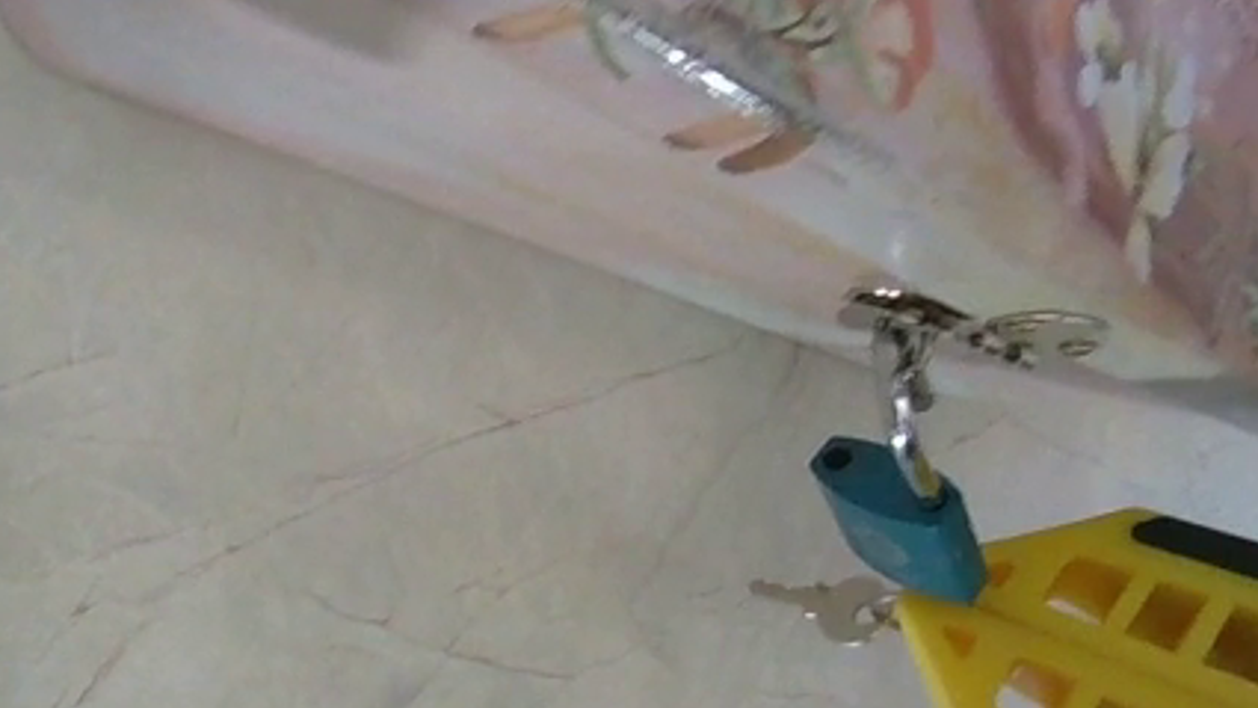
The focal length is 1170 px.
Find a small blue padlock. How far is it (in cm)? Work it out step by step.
Position in the image: (910, 534)
Edge pixels: (823, 446), (980, 590)
Apparent size = sqrt((980 - 823)^2 + (590 - 446)^2) = 213 px
Real size: about 3.5 cm
Distance from the camera = focal length * real size / apparent size = 1170 * 3.5 / 213 = 19.2 cm
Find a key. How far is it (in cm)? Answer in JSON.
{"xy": [851, 608], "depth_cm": 21.8}
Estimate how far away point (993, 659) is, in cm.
18.5
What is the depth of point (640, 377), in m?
0.217
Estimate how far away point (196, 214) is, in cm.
15.9
